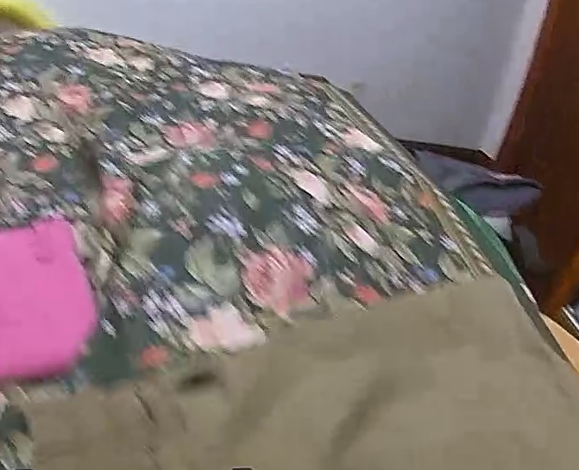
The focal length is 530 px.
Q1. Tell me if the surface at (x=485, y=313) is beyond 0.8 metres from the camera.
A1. no

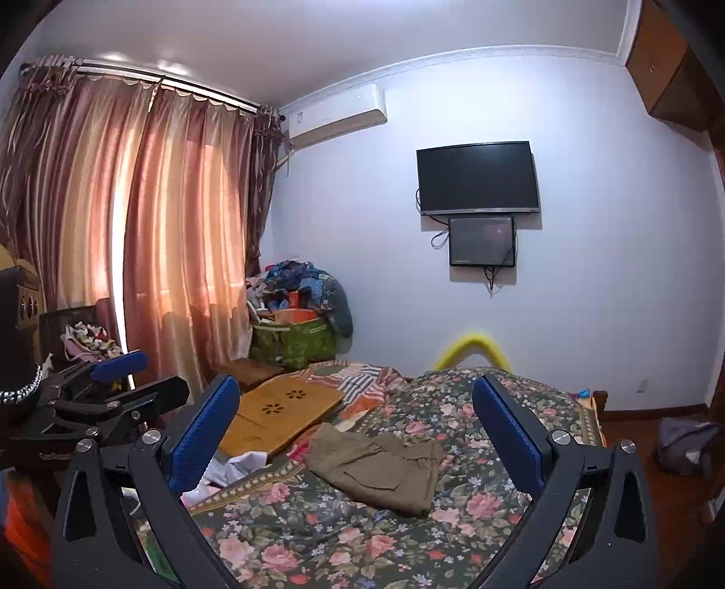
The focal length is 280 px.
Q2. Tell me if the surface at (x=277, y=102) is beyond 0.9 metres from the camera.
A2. yes

